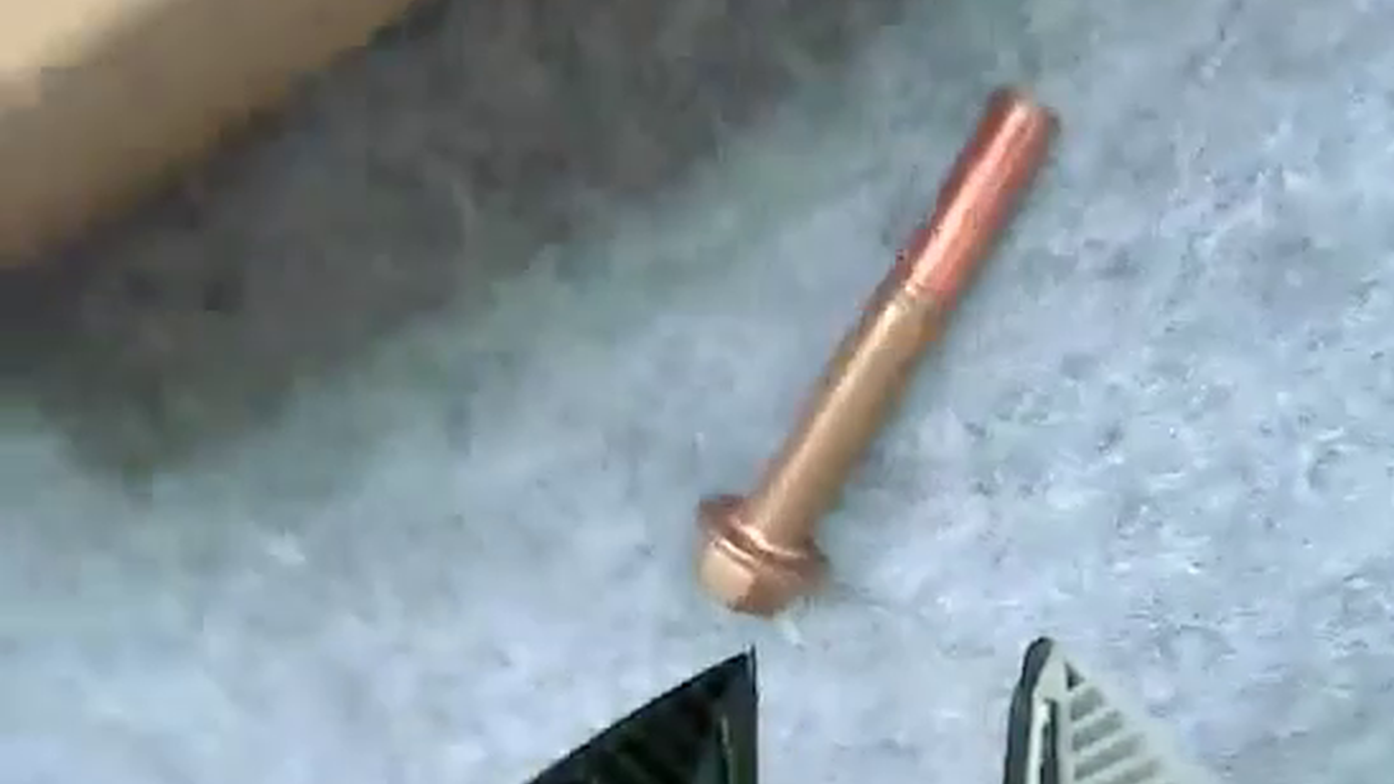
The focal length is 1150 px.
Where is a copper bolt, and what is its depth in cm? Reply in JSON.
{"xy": [878, 362], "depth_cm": 13.7}
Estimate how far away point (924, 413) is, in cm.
14.3
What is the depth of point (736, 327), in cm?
13.7
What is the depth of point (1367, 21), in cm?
12.3
